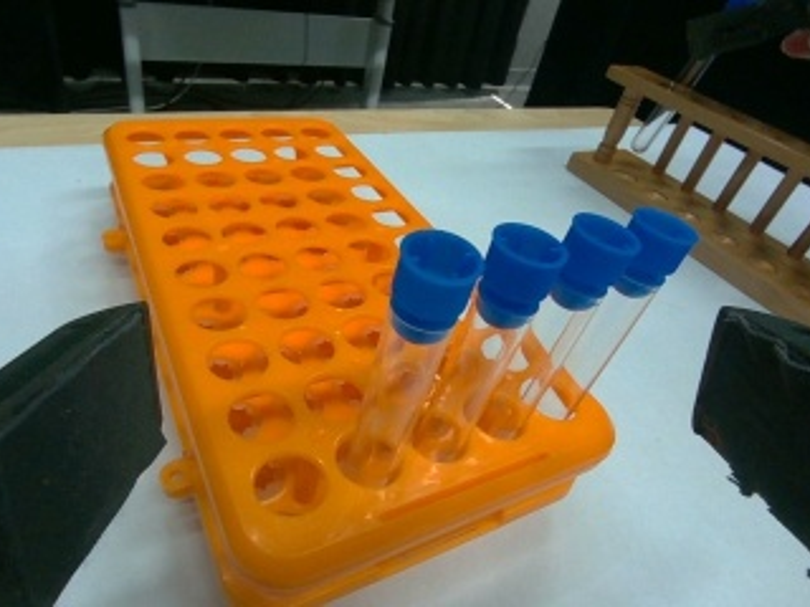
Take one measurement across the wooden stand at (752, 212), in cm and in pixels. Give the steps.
True size ≈ 9.1 cm
Edge pixels: (723, 278), (787, 137)
Apparent size = √((787 − 723)² + (278 − 137)²) = 155 px
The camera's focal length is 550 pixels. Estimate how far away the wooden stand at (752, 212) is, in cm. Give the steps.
Depth = focal length × true size ÷ apparent size = 550 × 9.1 ÷ 155 = 32.3 cm
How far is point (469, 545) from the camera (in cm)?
18.7
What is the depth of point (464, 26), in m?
2.383
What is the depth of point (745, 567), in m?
0.200
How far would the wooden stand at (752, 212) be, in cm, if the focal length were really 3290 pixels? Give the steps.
Depth = focal length × true size ÷ apparent size = 3290 × 9.1 ÷ 155 = 193.2 cm
